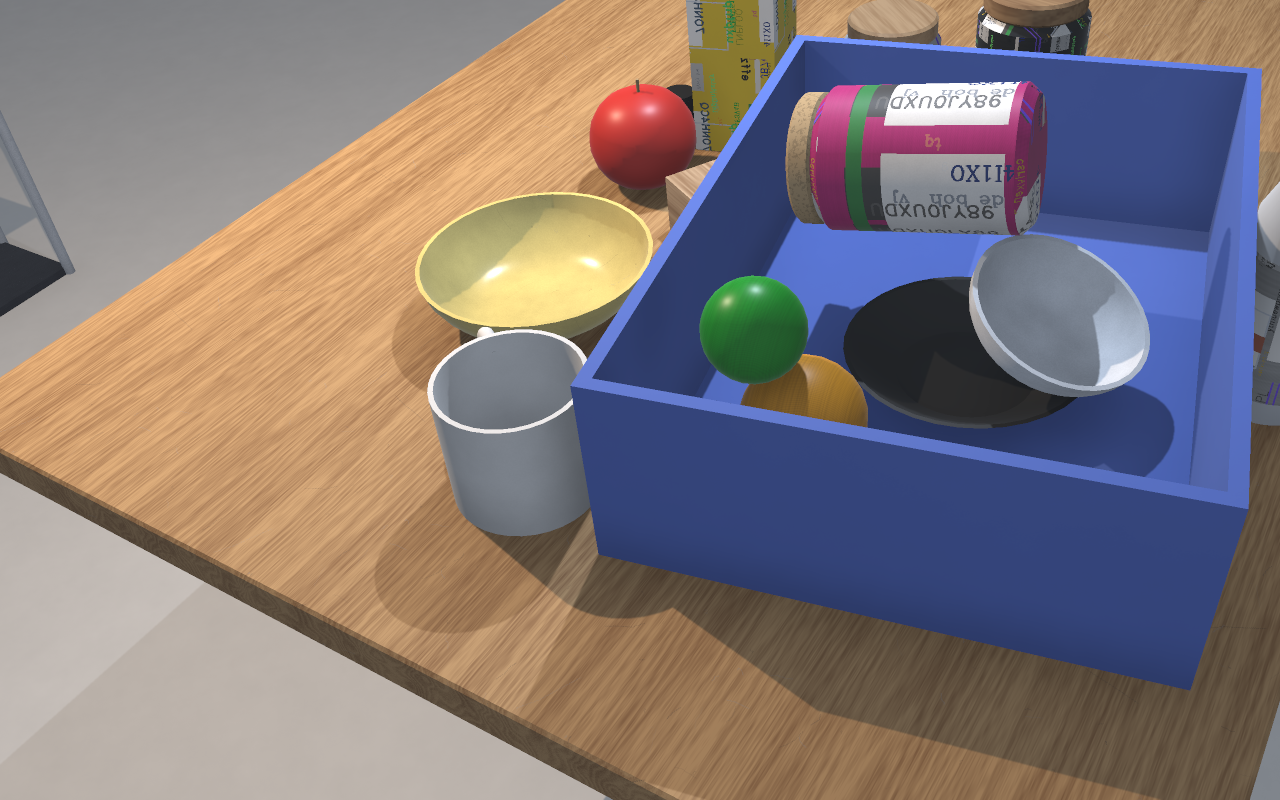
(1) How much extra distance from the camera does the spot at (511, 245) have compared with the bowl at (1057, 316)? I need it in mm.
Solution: 159 mm.
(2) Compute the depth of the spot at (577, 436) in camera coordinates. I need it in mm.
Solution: 665 mm.
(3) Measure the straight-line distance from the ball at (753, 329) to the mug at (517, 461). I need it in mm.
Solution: 143 mm.
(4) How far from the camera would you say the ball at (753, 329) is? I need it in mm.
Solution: 617 mm.
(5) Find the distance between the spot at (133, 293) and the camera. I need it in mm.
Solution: 916 mm.
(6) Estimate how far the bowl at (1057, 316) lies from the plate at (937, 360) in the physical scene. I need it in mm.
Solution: 75 mm.
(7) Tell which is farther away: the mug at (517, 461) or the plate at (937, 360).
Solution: The plate.
